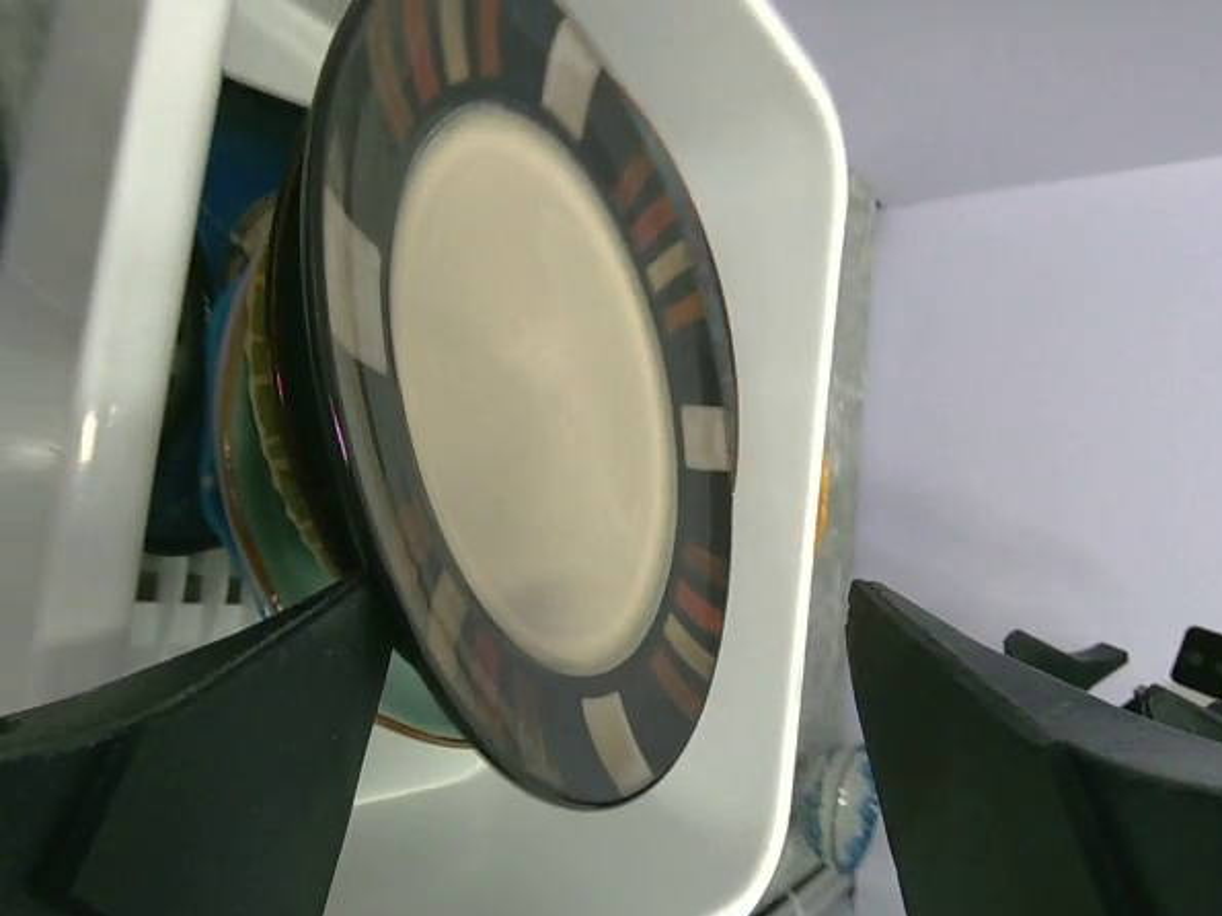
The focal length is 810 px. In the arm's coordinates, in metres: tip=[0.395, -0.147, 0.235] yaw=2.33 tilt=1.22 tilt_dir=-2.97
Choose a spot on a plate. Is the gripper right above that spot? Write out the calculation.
Plate: at (522, 333)
Spot straight below the gripper: (185, 558)
Gap right in the picture ≈ 0.039 m
Gap up in the picture ≈ 0.063 m
Picture right, in the arm's axes = (cos(yaw), sin(yaw)) = (cos(2.33), sin(2.33)) = (-0.688, 0.725)
Picture up, in the arm's axes = (-sin(yaw), cos(yaw)) = (-0.725, -0.688)
Move = gap right × picture right + gap up × picture up = 0.039 × (-0.688, 0.725) + 0.063 × (-0.725, -0.688) = (-0.073, -0.015) m
Target = tip + move = (0.395, -0.147) + (-0.073, -0.015) = (0.322, -0.162) m
Length of the move = √((-0.073)² + (-0.015)²) = 0.075 m
Lined up (within 0.02 m)? 0.075 ≥ 0.02, so no
